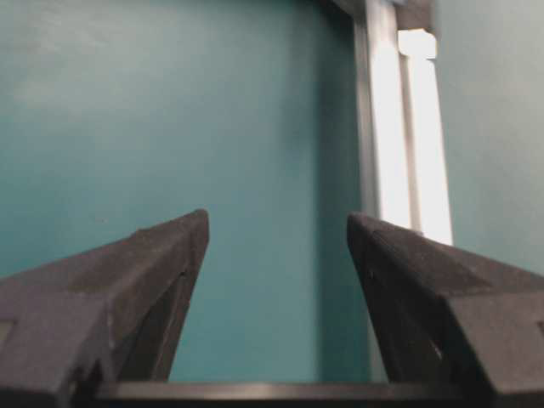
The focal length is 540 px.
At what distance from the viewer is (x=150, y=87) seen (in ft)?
0.882

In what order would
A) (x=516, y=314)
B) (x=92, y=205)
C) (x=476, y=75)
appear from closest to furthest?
(x=516, y=314), (x=92, y=205), (x=476, y=75)

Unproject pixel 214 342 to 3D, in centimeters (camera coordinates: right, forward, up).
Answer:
(-2.0, 22.6, -6.0)

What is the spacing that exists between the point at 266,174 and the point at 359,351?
91 millimetres

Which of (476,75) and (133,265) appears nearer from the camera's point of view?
(133,265)

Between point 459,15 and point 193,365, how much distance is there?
0.829 feet

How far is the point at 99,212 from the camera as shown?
0.238 metres

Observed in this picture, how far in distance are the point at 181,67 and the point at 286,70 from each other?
0.178 ft

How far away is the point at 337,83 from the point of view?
0.936 feet

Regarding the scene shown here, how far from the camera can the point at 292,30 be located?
29.7cm

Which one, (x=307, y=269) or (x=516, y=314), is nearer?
(x=516, y=314)

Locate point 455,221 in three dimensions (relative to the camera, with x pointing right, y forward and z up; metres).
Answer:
(0.094, 0.263, -0.010)

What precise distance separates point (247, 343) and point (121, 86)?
13.8 centimetres

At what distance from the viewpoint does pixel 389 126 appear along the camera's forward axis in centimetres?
23.7

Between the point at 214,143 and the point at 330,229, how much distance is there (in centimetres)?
6.9

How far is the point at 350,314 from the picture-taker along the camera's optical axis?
0.240 meters

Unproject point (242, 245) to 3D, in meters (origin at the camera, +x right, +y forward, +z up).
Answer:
(-0.009, 0.242, -0.020)

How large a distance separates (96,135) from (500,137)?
0.681 ft

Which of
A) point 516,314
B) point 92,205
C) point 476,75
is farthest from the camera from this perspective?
point 476,75

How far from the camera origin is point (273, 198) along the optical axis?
0.832 ft

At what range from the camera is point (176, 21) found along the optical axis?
289mm

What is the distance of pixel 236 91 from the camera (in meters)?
0.275

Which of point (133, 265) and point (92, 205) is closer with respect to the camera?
point (133, 265)
